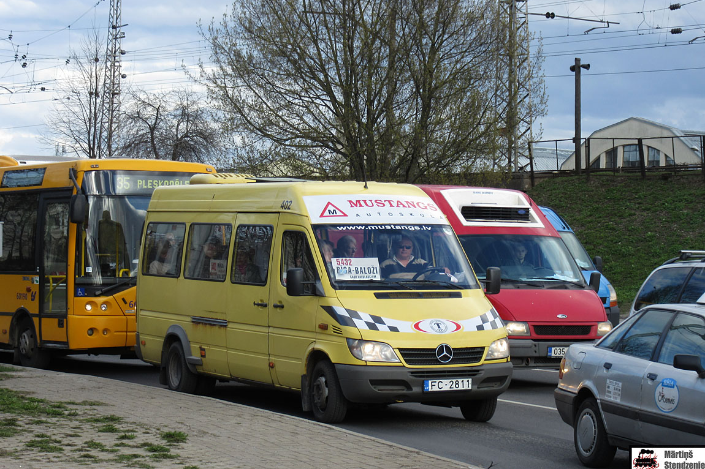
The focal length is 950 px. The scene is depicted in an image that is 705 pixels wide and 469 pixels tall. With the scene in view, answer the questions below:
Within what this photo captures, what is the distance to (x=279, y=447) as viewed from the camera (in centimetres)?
801

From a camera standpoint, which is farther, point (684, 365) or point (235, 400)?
point (235, 400)

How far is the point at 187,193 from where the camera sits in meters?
13.0

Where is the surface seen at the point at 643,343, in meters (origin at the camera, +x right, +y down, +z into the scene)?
(2.34, 0.87, 7.62)

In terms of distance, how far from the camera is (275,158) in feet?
94.1

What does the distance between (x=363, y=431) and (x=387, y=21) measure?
20.5m

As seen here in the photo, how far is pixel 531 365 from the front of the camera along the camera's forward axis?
1235 centimetres

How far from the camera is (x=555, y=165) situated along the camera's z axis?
44.5 m

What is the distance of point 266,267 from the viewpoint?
1096 cm

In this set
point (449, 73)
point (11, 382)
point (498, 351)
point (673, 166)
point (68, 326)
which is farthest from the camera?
point (673, 166)

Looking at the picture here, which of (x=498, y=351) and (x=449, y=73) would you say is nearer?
(x=498, y=351)

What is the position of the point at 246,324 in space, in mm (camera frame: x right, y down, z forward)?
(-1258, 1069, 11200)

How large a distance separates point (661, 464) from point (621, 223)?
26.3m

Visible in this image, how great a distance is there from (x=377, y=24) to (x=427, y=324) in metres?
20.0

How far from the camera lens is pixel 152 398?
1091 centimetres

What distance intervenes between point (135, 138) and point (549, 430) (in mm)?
41861

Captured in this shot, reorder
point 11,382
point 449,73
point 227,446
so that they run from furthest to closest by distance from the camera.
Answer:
point 449,73
point 11,382
point 227,446

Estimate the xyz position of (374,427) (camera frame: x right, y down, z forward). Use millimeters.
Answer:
(227, 2014, 9867)

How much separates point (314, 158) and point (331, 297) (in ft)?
63.6

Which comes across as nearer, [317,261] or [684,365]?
[684,365]

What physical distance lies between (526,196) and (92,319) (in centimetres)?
689

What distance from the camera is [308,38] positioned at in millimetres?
28119

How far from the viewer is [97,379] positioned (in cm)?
1259
